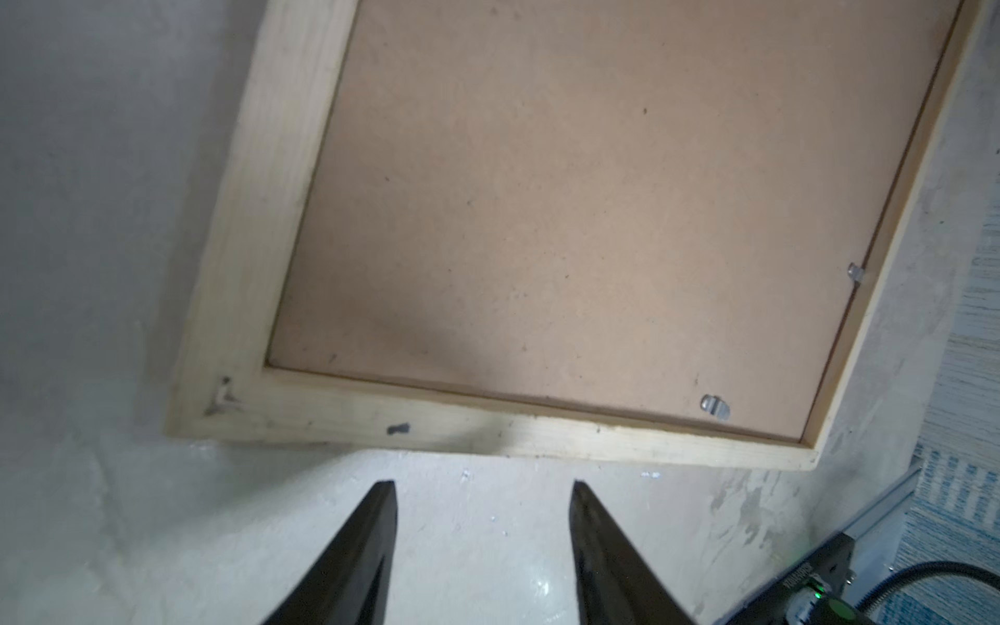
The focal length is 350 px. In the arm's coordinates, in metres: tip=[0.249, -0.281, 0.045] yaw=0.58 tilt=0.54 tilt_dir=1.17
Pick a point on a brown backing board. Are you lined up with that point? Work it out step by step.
Brown backing board: at (568, 216)
Spot straight below the gripper: (450, 460)
Gap right in the image ≈ 0.044 m
Gap up in the image ≈ 0.073 m
Image right, in the arm's axes = (cos(yaw), sin(yaw)) = (cos(0.58), sin(0.58)) = (0.836, 0.548)
Image up, in the arm's axes = (-sin(yaw), cos(yaw)) = (-0.548, 0.836)
Move = gap right · image right + gap up · image up = 0.044 · (0.836, 0.548) + 0.073 · (-0.548, 0.836) = (-0.003, 0.085) m
Goal = tip + move = (0.249, -0.281) + (-0.003, 0.085) = (0.246, -0.196) m
Length of the move = √((-0.003)² + 0.085²) = 0.085 m
Lined up (within 0.02 m)? 0.085 ≥ 0.02, so no
